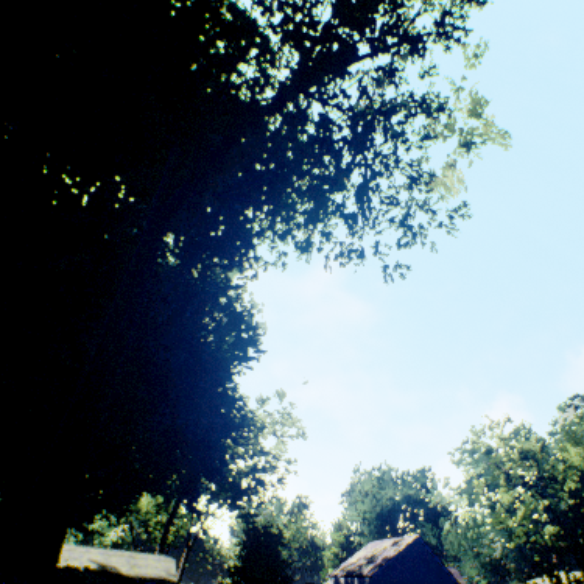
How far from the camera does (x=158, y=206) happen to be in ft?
43.9

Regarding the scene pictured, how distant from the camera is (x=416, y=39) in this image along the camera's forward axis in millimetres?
12784

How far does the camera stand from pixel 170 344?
29842mm

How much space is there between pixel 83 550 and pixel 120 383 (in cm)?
2033

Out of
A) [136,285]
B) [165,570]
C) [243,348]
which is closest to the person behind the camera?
[136,285]

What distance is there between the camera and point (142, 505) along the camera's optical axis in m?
52.0

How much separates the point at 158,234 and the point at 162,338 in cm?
1645

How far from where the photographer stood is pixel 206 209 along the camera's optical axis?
23.9m

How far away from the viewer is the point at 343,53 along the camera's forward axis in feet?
36.6

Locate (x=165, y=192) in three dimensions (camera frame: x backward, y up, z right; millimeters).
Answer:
(-14026, 2466, -3183)

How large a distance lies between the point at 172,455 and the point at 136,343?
8.49 metres

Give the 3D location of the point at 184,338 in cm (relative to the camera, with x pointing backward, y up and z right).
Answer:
(-2863, -277, -584)

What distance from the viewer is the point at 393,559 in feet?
152

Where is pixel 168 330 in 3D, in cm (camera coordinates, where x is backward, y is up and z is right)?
(-2852, -232, -662)

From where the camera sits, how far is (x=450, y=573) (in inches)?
1837

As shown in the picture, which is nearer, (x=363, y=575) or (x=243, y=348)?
(x=243, y=348)

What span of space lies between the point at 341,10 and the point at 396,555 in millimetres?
47893

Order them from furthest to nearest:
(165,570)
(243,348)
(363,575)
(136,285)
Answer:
(363,575)
(165,570)
(243,348)
(136,285)

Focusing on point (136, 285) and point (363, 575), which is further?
point (363, 575)

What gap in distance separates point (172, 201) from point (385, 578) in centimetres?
4563

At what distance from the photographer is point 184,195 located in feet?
44.2

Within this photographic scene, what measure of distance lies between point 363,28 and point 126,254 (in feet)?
56.9
